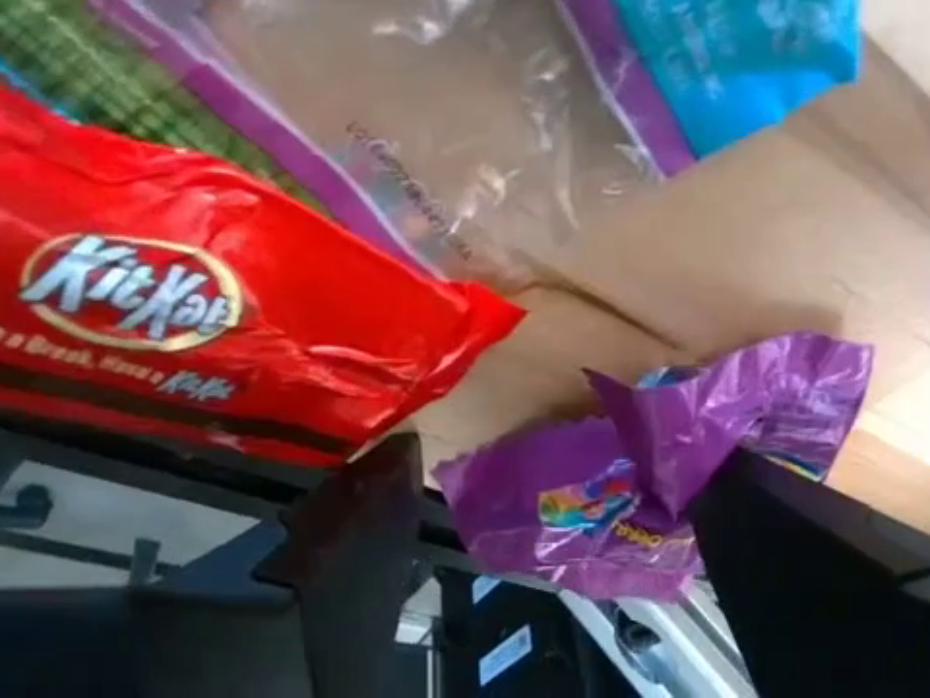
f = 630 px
In a swap of the red KitKat wrapper and the blue packet at pixel (744, 47), is the blue packet at pixel (744, 47)'s trip across the image toward the left or right? Format: JSON -> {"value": "left"}
If the left side of the image is trimmed away right up to the gripper, is the red KitKat wrapper removed? Format: JSON -> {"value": "yes"}
Does the crumpled purple candy packet at pixel (657, 466) lie within pixel columns width / 2 to width? Format: JSON -> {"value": "yes"}
Suppose the wrist-camera picture is spun 180 degrees. Of the red KitKat wrapper or the crumpled purple candy packet at pixel (657, 466), which ends up closer to the image's top? Format: JSON -> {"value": "the crumpled purple candy packet"}
